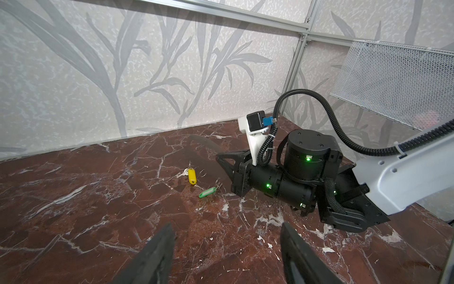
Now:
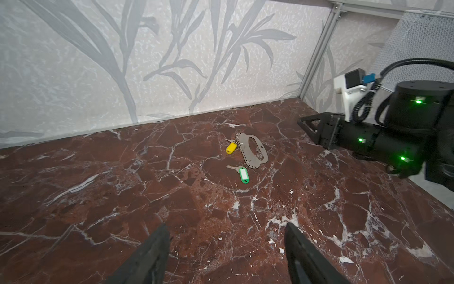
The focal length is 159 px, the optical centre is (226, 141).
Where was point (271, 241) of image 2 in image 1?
[259, 238]
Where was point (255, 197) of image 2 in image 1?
[243, 199]
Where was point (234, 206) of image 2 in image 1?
[223, 209]
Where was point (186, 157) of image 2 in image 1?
[176, 166]
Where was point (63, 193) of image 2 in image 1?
[48, 205]
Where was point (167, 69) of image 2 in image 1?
[157, 86]
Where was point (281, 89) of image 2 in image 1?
[262, 105]
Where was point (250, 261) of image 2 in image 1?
[240, 258]
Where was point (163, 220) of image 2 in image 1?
[154, 225]
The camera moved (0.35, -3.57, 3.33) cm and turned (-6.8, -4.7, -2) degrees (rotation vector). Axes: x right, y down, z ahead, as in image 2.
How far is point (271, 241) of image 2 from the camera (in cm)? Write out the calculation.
In image 1: (259, 238)
Lens distortion: small, but non-square pixels can throw off triangulation
Depth by eye ≈ 33.5 cm
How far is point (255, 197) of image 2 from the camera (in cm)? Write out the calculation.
In image 1: (243, 199)
Lens distortion: small
Corrected for the turn = (243, 199) rotated by (6.8, 4.7, 2) degrees = (254, 180)
Parallax in y = 180 - 197 = -17 px
Pixels from centre = 180 - 141 = 39 px
Depth = (focal length × move down - pixels from centre × move ahead) / parallax = (159 × (-3.57) - 39 × 3.33) / (-17) = (-567.63 - 129.87) / (-17) = -697.5 / (-17) = 41.0 cm
